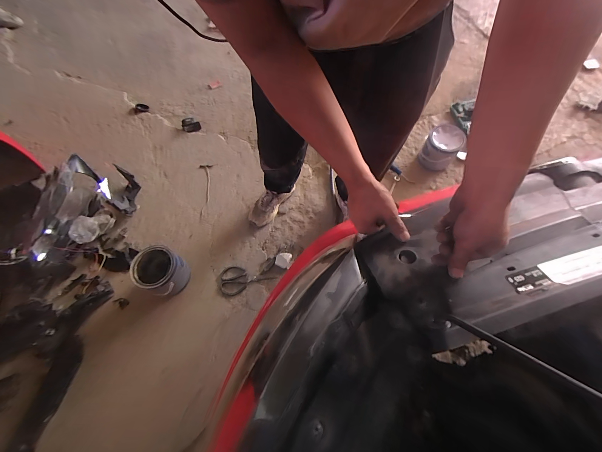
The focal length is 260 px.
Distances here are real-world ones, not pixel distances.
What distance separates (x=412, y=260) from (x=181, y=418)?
3.108 ft

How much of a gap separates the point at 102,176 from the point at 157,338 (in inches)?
29.89

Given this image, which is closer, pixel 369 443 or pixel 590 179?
pixel 369 443

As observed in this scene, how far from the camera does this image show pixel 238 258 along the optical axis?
3.651 feet

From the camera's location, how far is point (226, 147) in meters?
1.36

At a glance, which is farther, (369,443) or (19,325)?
(19,325)

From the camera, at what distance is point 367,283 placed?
39.2 cm

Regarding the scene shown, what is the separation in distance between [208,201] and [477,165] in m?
1.13

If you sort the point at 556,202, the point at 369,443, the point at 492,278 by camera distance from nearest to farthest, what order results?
the point at 369,443
the point at 492,278
the point at 556,202

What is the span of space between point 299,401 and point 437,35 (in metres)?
0.60

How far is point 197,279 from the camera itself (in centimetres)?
105.9

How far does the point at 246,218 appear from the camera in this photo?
1203 millimetres

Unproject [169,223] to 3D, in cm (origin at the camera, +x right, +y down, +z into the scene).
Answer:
(-58.2, -1.3, 116.6)

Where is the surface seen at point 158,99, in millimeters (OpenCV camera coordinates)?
(-827, -729, 1520)

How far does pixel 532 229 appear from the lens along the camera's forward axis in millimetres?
411

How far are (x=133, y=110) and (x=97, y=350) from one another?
1.21 m

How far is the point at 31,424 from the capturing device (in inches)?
33.53

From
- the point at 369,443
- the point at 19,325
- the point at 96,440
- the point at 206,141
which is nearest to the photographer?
the point at 369,443

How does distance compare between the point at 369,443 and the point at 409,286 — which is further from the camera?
the point at 409,286

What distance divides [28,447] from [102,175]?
0.99 metres

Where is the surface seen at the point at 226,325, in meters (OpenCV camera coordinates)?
(-0.288, 0.384, 1.010)

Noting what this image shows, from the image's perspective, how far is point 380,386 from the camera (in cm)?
29.9

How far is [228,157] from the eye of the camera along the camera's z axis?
134.0 centimetres
